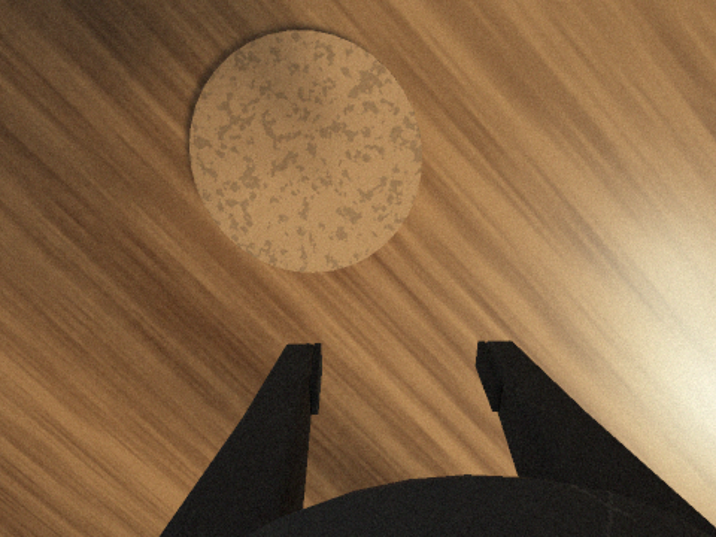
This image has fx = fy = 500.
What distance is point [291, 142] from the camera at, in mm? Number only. 189
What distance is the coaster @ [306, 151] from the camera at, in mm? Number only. 190
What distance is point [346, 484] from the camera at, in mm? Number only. 244
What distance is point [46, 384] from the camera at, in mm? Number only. 248
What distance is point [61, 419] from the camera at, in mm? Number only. 255
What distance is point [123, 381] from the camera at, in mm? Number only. 242
